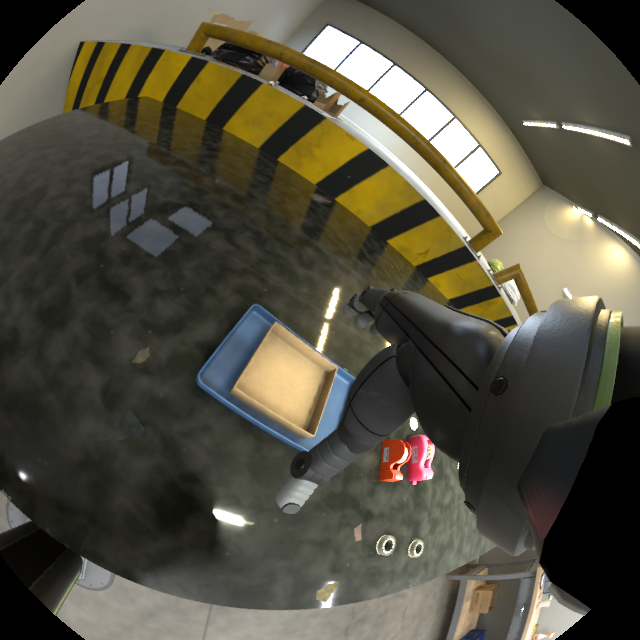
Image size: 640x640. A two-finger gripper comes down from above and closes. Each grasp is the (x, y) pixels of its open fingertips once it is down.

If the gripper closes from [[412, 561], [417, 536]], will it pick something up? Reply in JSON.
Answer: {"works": true}

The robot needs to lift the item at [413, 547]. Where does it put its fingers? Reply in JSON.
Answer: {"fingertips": [[411, 561], [417, 537]]}

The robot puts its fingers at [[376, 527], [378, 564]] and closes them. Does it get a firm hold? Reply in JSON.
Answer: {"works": false, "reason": "slips"}

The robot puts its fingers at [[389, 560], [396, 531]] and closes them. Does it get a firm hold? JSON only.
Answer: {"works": false, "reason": "slips"}

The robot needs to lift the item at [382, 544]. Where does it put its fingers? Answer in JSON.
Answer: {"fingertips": [[379, 560], [388, 530]]}

